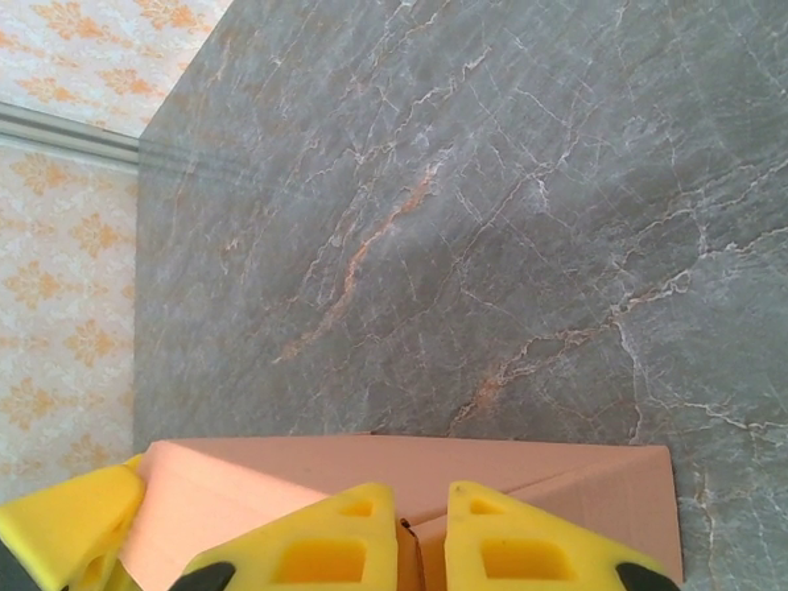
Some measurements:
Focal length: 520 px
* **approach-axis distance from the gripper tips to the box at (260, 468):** 3.7cm.
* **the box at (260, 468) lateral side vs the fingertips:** Left.
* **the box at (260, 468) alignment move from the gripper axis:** Left by 4.4cm, then down by 2.5cm.
